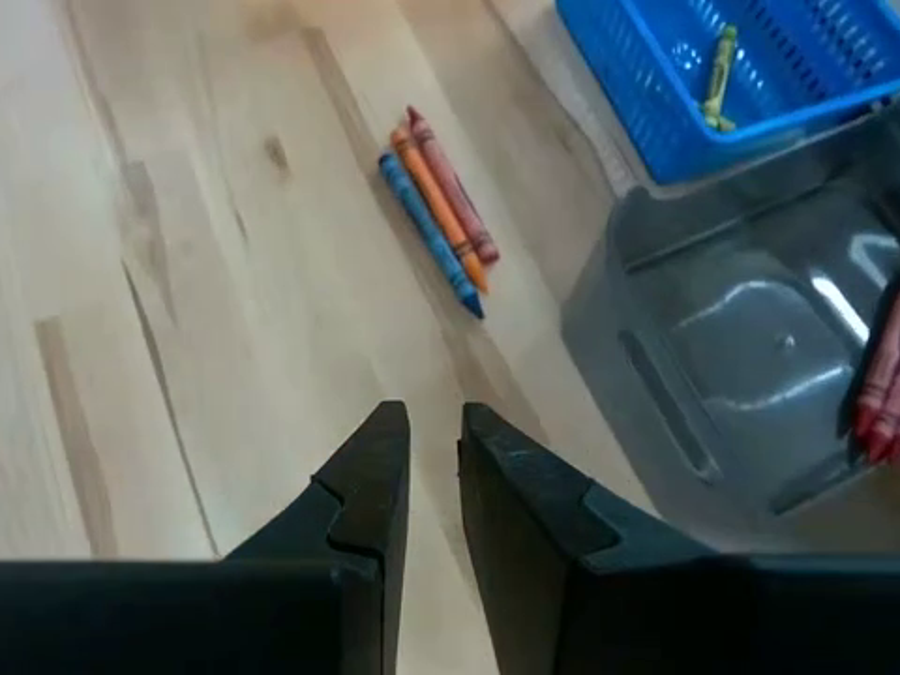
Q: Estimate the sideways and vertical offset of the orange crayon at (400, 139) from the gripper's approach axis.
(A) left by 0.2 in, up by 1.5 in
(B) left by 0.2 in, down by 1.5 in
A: (A)
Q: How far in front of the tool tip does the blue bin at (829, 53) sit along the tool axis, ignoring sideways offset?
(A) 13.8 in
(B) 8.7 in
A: (B)
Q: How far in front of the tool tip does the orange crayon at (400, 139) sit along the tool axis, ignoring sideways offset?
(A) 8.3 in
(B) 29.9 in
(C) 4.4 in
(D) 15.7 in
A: (A)
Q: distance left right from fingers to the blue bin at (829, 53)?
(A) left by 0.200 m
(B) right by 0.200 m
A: (B)
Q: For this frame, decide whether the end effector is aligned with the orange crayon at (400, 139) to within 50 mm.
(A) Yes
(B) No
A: (A)
